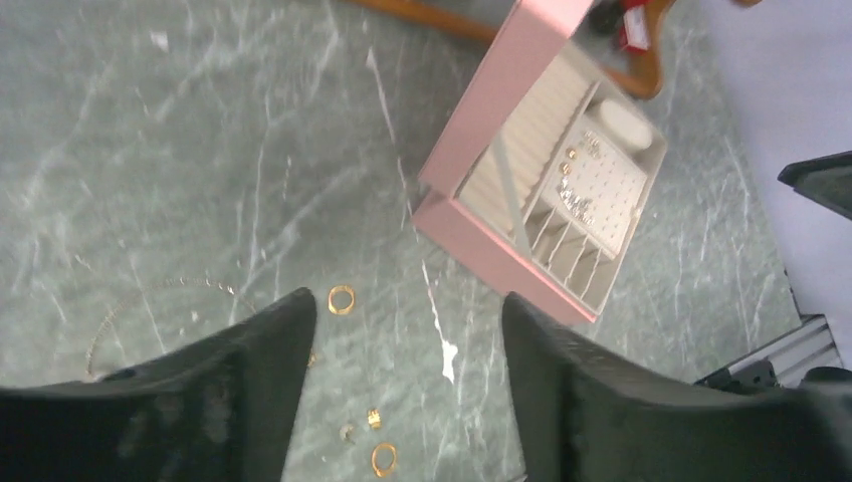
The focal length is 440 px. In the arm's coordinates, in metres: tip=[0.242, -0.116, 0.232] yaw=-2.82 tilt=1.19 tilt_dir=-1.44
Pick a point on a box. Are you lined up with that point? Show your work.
Box: pixel (543, 166)
Where the gripper would land if lowered straight down: (298, 329)
Offset right in the picture: about 0.192 m
Offset up in the picture: about 0.150 m
Picture right, in the arm's axes = (cos(yaw), sin(yaw)) = (cos(-2.82), sin(-2.82)) = (-0.949, -0.316)
Picture up, in the arm's axes = (-sin(yaw), cos(yaw)) = (0.316, -0.949)
Move = offset right * picture right + offset up * picture up = 0.192 * (-0.949, -0.316) + 0.150 * (0.316, -0.949) = (-0.135, -0.203) m
Target = tip + move = (0.242, -0.116) + (-0.135, -0.203) = (0.107, -0.319) m
Length of the move = sqrt((-0.135)^2 + (-0.203)^2) = 0.244 m
Lined up (within 0.02 m)? 0.244 >= 0.02, so no
